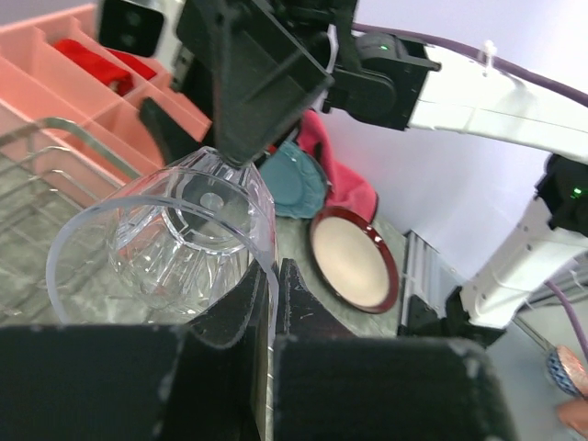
> Distance between pixel x=424, y=184 and pixel x=458, y=18 please
Measure in mm.
307 mm.
> What distance is pixel x=417, y=321 from the camera at (mm)?
635 mm.
> From the camera, how far is pixel x=300, y=200 (mm)?
625 mm.
> Okay, pixel x=424, y=184 versus pixel x=458, y=18: which one's closer to the camera?
Pixel x=458, y=18.
